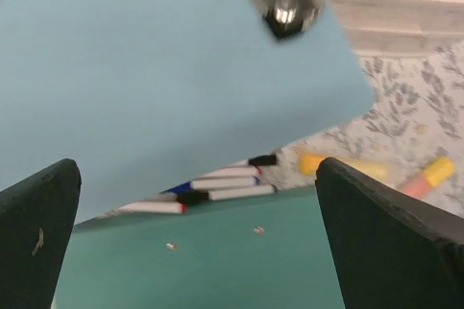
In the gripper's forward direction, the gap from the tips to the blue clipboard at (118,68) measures 0.09 meters.
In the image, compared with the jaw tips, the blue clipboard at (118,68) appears higher.
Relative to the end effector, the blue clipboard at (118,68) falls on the left.
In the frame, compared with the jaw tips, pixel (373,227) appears lower.
